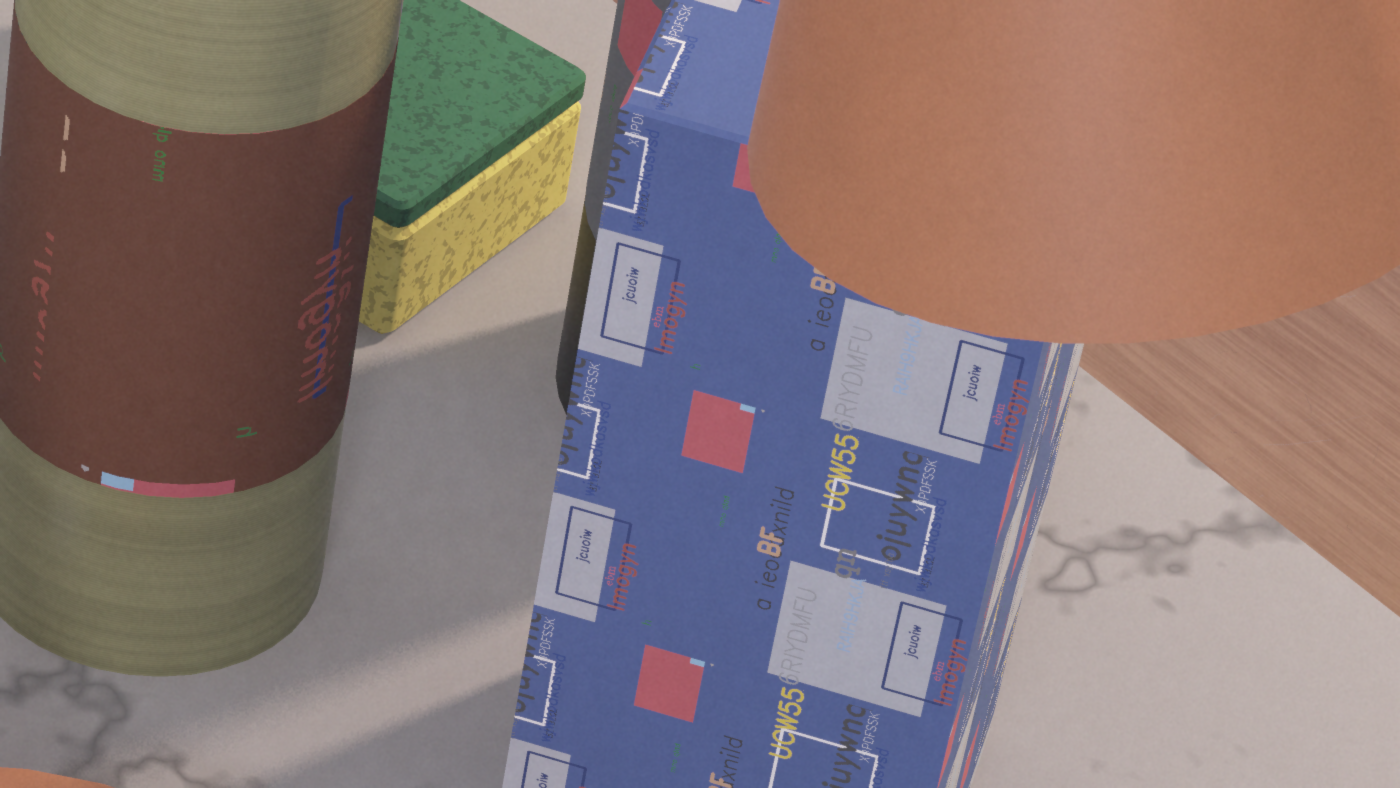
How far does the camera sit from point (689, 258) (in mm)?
851

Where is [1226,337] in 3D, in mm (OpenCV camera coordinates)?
(186, -20, 2134)

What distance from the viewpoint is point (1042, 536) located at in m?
1.055

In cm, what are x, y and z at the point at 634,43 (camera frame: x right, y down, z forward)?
(-1.1, -5.8, 100.6)

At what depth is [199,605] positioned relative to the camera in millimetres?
988

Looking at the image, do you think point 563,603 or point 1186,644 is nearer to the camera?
point 563,603

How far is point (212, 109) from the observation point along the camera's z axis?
919mm

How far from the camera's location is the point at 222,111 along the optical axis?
92.0 centimetres

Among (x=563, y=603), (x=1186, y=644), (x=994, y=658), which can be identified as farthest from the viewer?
(x=1186, y=644)

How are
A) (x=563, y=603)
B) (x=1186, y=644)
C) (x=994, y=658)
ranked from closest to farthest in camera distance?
(x=563, y=603) < (x=994, y=658) < (x=1186, y=644)

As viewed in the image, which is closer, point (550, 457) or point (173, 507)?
point (173, 507)

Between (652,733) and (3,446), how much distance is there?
0.135m

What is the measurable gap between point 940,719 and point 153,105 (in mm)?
152

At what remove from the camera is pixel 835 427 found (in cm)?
86.3

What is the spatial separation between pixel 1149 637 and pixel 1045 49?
377 mm

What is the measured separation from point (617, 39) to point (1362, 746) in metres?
0.174

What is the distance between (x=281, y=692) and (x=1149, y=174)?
35.1cm

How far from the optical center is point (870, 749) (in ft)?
2.951

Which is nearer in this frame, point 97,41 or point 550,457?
point 97,41

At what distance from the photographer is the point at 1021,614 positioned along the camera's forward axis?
3.409 ft

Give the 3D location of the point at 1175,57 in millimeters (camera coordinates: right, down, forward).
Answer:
(53, -37, 672)

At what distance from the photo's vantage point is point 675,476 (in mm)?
877

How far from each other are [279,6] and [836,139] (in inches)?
9.09
